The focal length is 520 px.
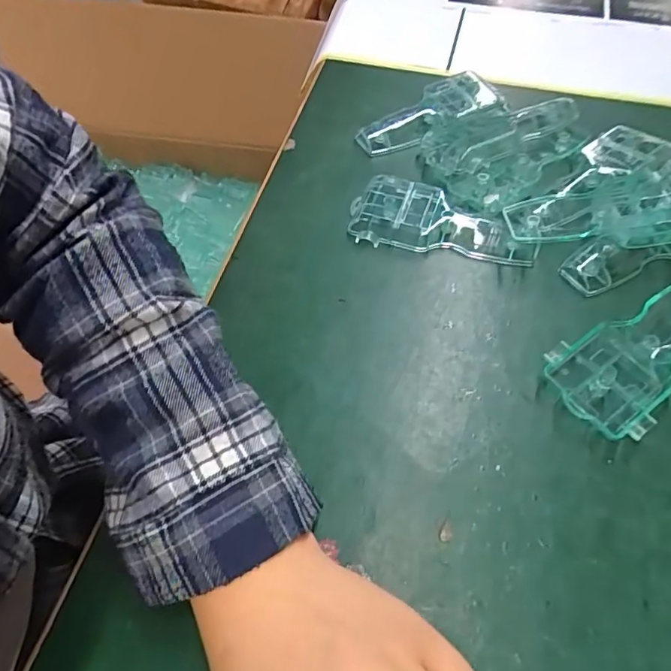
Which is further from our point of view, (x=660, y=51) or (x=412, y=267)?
(x=660, y=51)

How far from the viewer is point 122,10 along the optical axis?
0.91 meters

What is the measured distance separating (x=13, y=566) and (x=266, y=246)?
0.741ft

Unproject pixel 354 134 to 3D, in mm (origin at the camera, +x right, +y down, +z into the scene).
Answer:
(15, -157, 405)

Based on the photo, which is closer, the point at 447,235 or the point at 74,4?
the point at 447,235

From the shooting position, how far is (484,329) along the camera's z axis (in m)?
0.31

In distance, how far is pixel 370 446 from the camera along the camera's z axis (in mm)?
275

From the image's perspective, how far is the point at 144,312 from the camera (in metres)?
0.22

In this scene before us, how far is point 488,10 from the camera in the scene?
51.5 cm

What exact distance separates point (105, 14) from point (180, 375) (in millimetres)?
989

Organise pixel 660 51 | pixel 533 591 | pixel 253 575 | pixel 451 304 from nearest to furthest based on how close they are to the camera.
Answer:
pixel 253 575
pixel 533 591
pixel 451 304
pixel 660 51

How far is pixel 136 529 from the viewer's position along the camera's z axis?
0.709 ft

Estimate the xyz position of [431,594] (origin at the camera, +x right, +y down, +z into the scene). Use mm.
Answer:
(45, 120, 240)

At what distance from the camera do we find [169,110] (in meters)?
1.07

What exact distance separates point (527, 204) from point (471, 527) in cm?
21.3

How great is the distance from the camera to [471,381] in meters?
0.29

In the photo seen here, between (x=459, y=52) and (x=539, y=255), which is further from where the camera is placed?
(x=459, y=52)

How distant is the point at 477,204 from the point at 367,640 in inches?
10.55

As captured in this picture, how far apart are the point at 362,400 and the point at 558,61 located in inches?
19.65

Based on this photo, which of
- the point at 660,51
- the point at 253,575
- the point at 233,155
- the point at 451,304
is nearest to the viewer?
the point at 253,575

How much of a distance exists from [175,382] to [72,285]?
0.06m

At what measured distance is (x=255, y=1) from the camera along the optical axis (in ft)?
2.85

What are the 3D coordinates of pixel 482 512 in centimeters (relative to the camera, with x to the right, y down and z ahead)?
(7.3, 8.8, 25.8)
